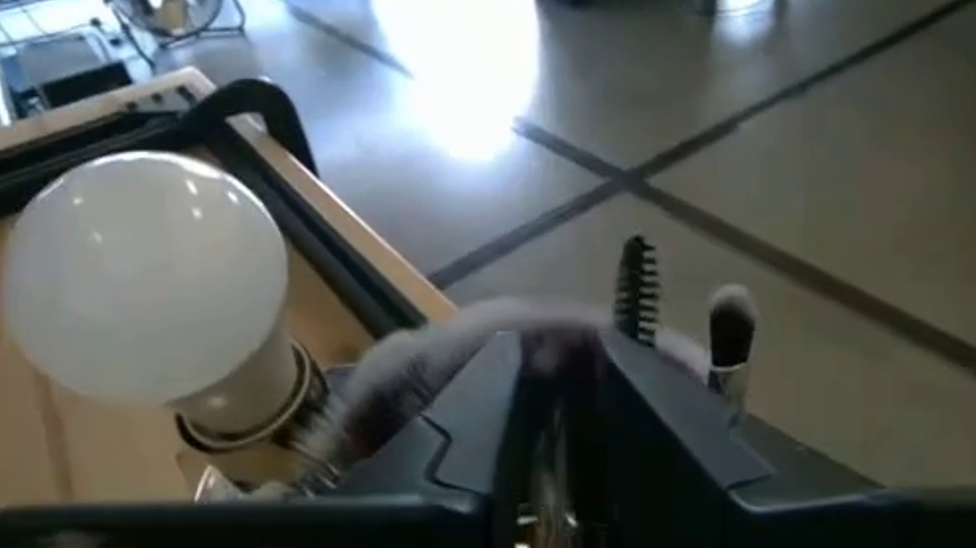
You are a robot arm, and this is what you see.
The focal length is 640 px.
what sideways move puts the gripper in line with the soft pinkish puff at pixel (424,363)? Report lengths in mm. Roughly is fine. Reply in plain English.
Just about 26 mm left.
